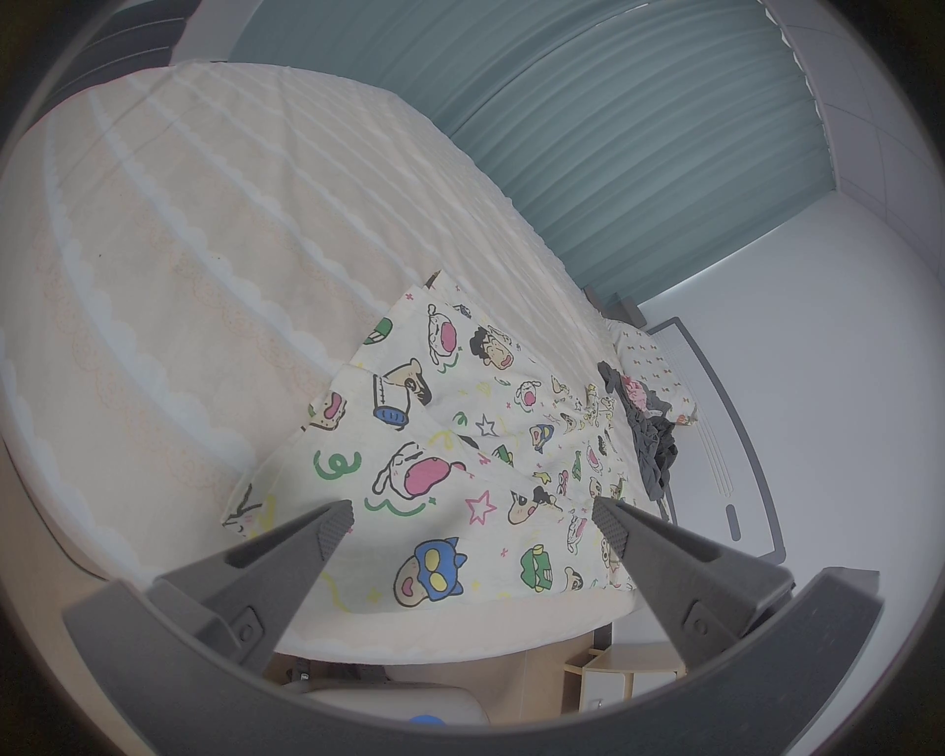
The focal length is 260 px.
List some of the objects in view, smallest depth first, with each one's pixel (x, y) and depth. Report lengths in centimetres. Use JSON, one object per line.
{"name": "white cartoon print blanket", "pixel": [468, 471], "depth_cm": 16.2}
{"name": "dark gray clothing", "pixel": [656, 450], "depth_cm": 74.5}
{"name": "white patterned pillow", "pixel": [650, 382], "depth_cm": 105.9}

